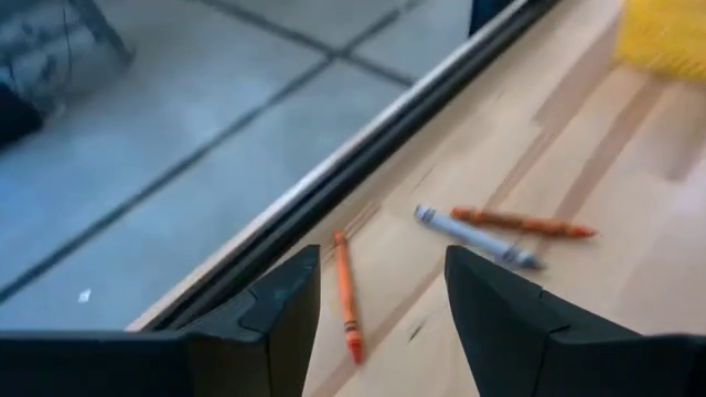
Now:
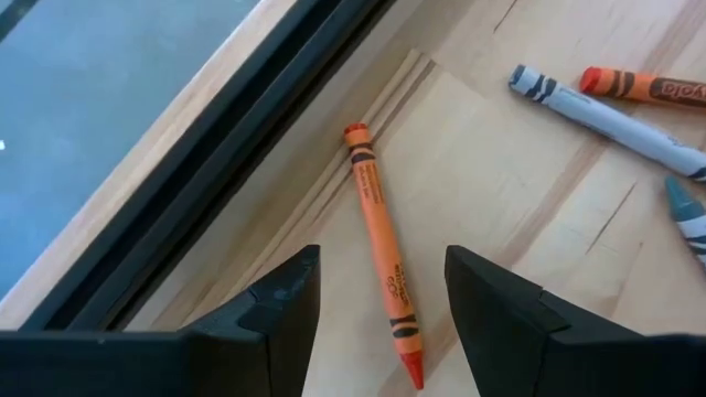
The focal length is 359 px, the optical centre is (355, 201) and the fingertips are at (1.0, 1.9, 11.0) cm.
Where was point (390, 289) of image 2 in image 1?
[346, 307]
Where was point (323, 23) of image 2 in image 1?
[321, 191]
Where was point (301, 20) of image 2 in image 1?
[312, 191]
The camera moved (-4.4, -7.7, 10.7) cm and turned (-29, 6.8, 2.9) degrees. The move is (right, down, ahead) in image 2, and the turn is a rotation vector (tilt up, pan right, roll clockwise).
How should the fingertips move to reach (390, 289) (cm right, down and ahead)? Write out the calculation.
Same point in image 1: (346, 307)
Lens distortion: small
Without the rotation = (346, 307) rotated by (29, -6.8, -2.9) degrees = (303, 122)
Shift in y = 122 - 289 = -167 px
Pixels from centre = 122 - 201 = -79 px
Depth = (focal length * move down - pixels from centre * move ahead) / shift = (359 * (-7.7) - (-79) * 10.7) / (-167) = (-2764.3 - (-845.3)) / (-167) = -1919 / (-167) = 11.5 cm
Right of the camera = (x - centre x) * depth / focal length = (390 - 355) * 11.5 / 359 = 1.1 cm
Down from the camera = (y - centre y) * depth / focal length = (289 - 201) * 11.5 / 359 = 2.8 cm
From the fingertips = (right, down, depth) - fingertips = (1.1, 2.8, 11.5) - (1.0, 1.9, 11.0) = (0.1, 0.9, 0.5) cm
If I closed now, would that point be between the fingertips? maybe
